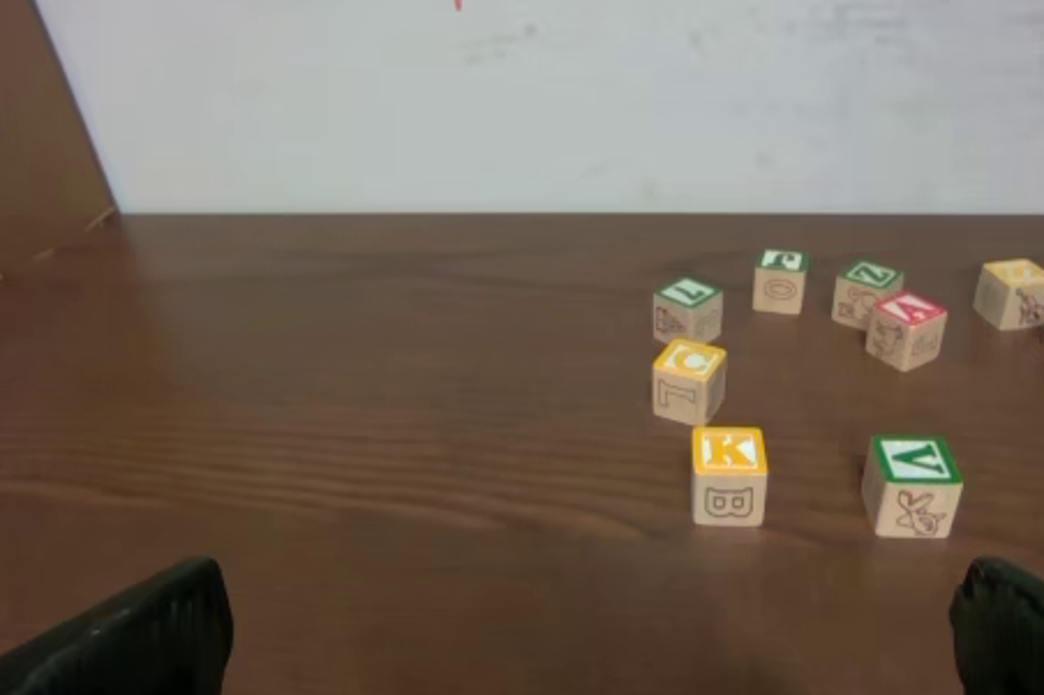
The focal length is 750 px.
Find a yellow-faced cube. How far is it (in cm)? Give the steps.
Location: (731, 465)
Edge pixels: (731, 428), (731, 525)
Span in pixels = 525 - 428 = 97 px
Real span ≈ 4.1 cm
Depth = focal length · real span / span in pixels = 750 · 4.1 / 97 = 31.7 cm
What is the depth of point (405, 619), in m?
0.290
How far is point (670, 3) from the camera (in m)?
0.539
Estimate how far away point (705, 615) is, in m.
0.285
